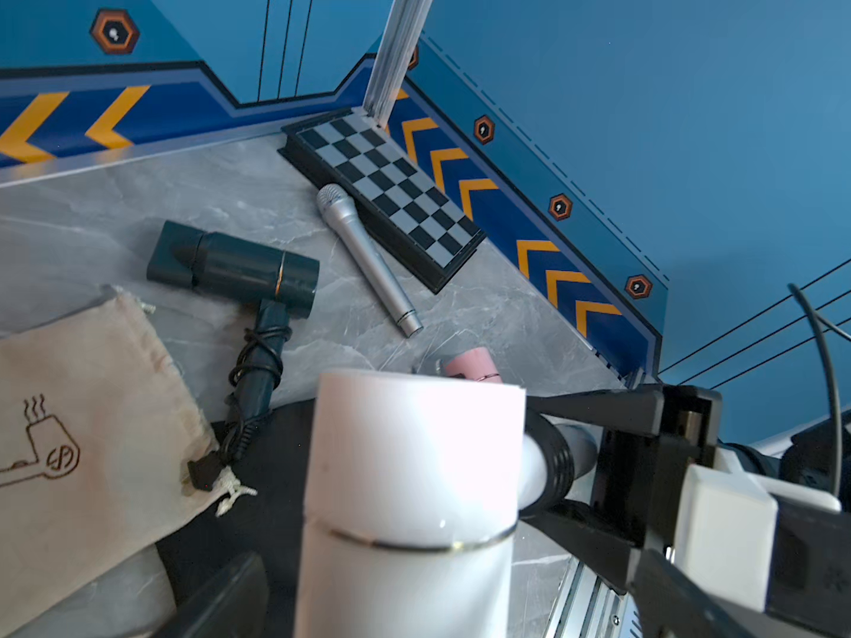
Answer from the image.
Please estimate how far the beige bag @ <52, 429> lies ahead of the gripper tips along its pointing axis.
(A) 132 millimeters
(B) 88 millimeters
(C) 196 millimeters
Answer: (C) 196 millimeters
In which direction and by how much should the end effector translate sideways to align with the beige bag @ <52, 429>?
(A) 322 millimeters to the left
(B) 322 millimeters to the right
Answer: (A) 322 millimeters to the left
